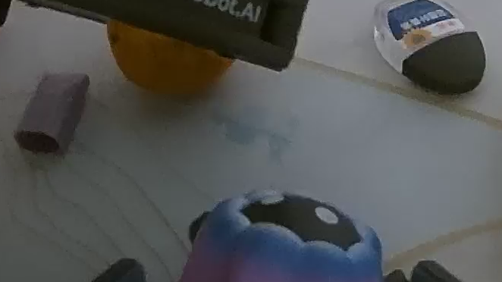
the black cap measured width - 2.2 centimetres.
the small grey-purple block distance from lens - 21.2 centimetres.
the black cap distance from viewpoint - 20.8 centimetres.
